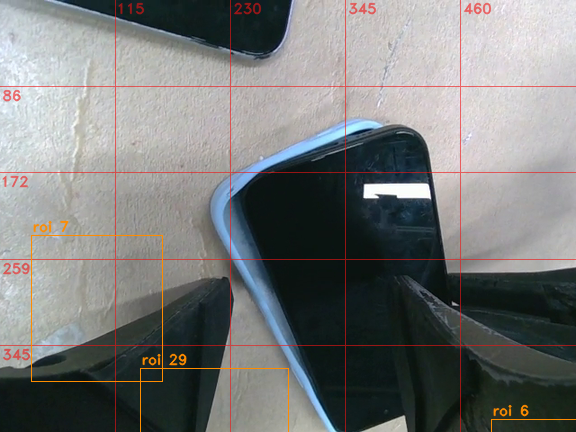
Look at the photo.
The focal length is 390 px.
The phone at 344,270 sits 6 in from the camera.
